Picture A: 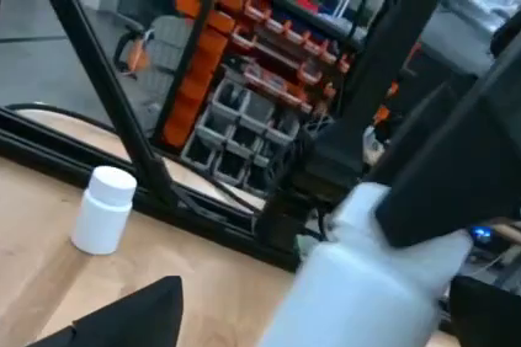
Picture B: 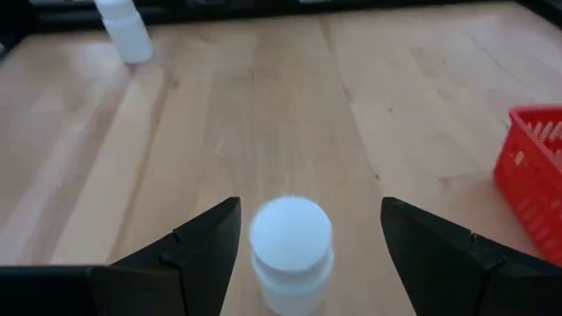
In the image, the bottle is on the left.
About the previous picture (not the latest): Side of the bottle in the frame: left.
